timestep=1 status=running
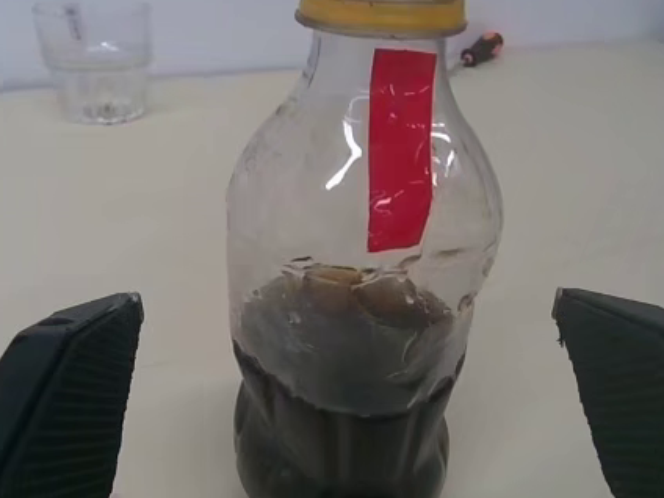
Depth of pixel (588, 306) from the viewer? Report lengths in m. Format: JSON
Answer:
{"estimate_m": 0.095}
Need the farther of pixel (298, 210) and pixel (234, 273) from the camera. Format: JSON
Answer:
{"estimate": "pixel (234, 273)"}
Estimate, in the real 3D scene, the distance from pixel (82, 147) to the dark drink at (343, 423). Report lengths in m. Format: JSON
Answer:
{"estimate_m": 0.345}
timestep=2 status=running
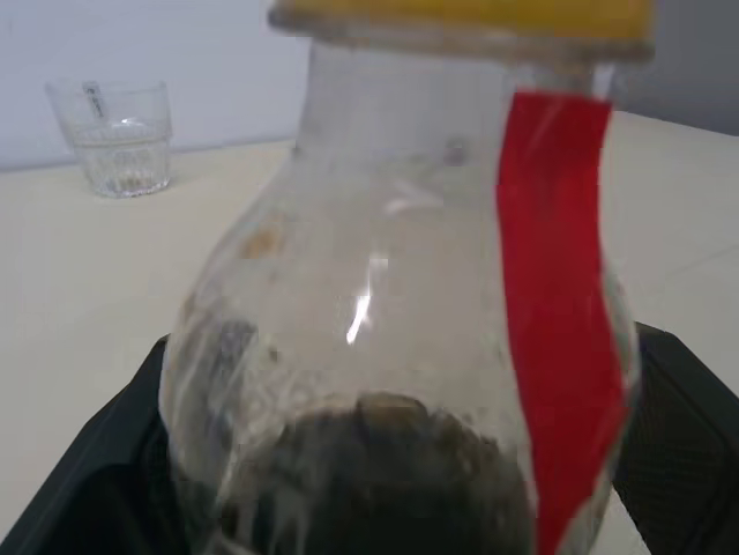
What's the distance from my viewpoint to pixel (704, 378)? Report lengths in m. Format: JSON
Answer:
{"estimate_m": 0.067}
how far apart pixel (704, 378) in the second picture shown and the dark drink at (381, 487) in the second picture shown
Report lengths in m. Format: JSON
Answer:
{"estimate_m": 0.053}
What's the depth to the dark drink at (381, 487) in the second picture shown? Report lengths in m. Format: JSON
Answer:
{"estimate_m": 0.046}
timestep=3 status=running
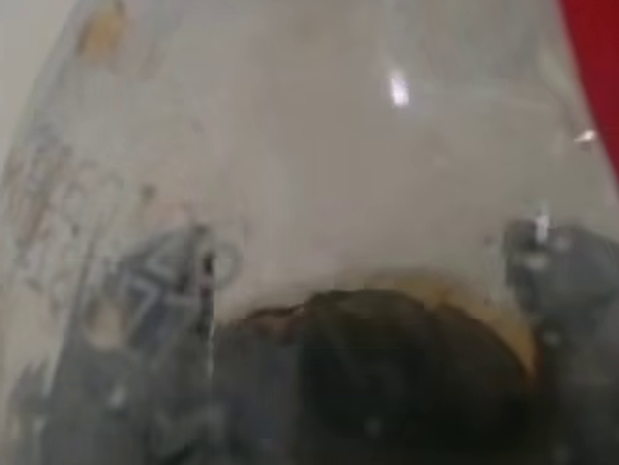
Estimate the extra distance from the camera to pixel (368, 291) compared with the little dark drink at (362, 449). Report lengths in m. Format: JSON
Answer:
{"estimate_m": 0.022}
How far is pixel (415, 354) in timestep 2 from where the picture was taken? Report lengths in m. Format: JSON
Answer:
{"estimate_m": 0.069}
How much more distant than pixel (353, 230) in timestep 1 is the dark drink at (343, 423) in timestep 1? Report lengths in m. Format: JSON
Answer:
{"estimate_m": 0.022}
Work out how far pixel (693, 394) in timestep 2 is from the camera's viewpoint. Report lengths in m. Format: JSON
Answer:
{"estimate_m": 0.064}
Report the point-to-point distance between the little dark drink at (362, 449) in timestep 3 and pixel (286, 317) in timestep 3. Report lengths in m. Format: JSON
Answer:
{"estimate_m": 0.016}
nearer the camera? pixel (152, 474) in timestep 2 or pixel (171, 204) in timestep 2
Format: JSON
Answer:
{"estimate": "pixel (152, 474) in timestep 2"}
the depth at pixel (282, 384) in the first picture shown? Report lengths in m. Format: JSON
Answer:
{"estimate_m": 0.144}
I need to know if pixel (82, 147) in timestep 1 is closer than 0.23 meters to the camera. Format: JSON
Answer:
{"estimate": false}
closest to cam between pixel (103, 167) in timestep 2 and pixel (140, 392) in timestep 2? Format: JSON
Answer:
{"estimate": "pixel (140, 392) in timestep 2"}
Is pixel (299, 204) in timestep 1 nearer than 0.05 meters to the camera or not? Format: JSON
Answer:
{"estimate": false}
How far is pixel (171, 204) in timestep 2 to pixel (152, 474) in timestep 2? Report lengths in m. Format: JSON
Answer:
{"estimate_m": 0.334}
